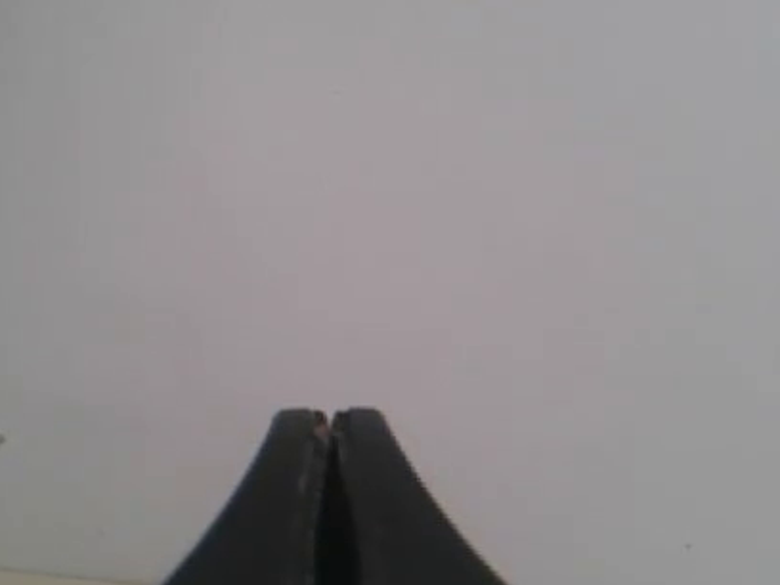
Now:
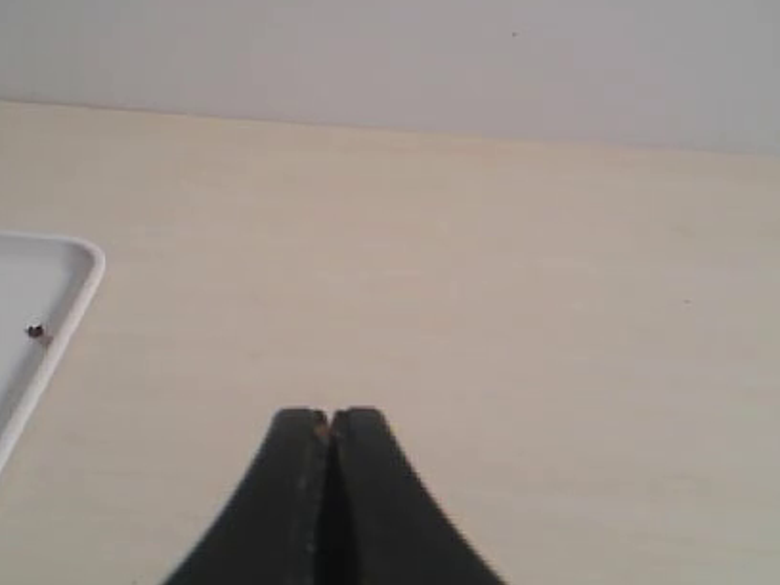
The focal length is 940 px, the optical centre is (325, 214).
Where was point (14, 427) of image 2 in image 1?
out of view
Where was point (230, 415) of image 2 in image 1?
out of view
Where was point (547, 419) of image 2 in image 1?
out of view
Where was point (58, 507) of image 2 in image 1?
out of view
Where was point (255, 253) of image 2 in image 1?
out of view
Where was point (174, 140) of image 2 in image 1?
out of view
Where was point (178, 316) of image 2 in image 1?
out of view
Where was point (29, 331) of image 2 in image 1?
out of view
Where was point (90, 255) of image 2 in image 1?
out of view
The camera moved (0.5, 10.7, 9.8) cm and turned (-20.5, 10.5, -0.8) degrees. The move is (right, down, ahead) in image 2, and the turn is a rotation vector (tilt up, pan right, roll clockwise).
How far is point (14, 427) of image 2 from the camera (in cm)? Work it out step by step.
In image 1: out of view, so can't triangulate
Depth ≈ 39.0 cm
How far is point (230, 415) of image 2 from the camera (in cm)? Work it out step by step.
In image 1: out of view, so can't triangulate
Depth ≈ 41.6 cm
